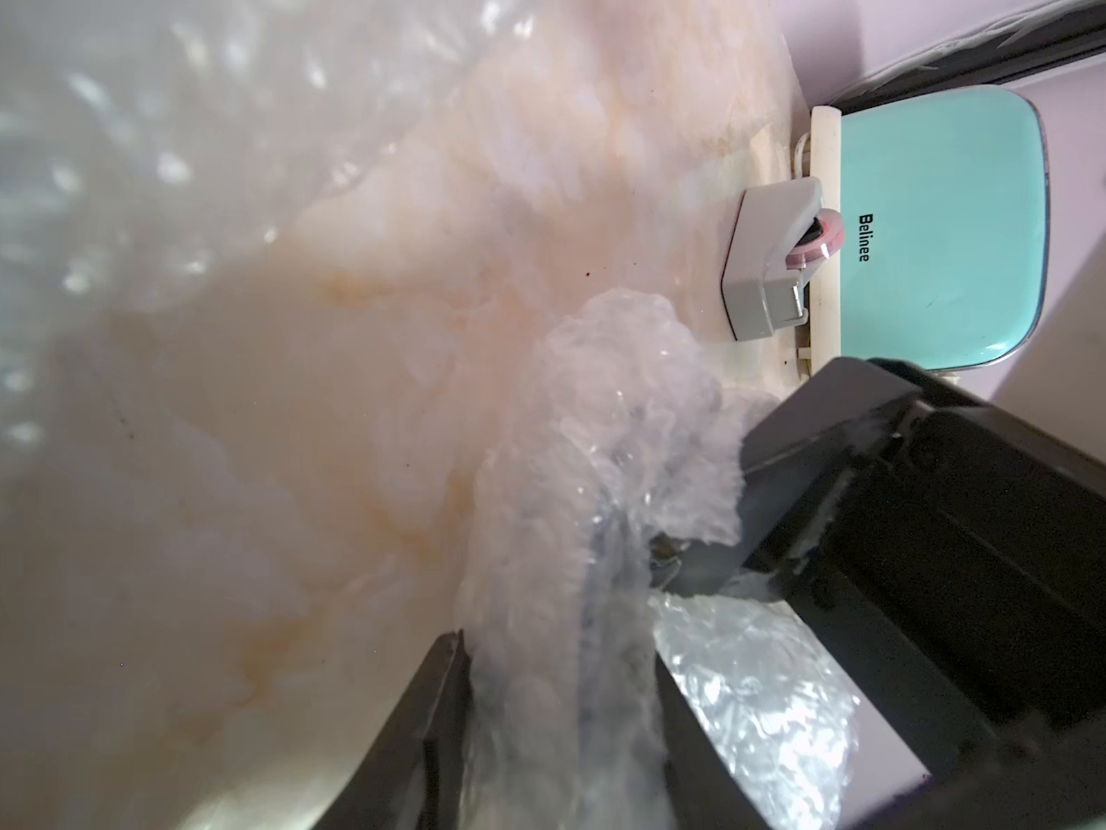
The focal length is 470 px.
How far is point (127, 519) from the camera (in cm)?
7.4
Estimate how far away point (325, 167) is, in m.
0.097
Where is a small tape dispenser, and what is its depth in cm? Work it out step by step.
Pixel: (769, 265)
Opposite edges: (762, 338), (803, 178)
Size in pixels = sqrt((803 - 762)**2 + (338 - 178)**2) = 165 px
True size ~ 11.5 cm
Depth = focal length * true size / size in pixels = 470 * 11.5 / 165 = 32.8 cm
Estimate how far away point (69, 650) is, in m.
0.069
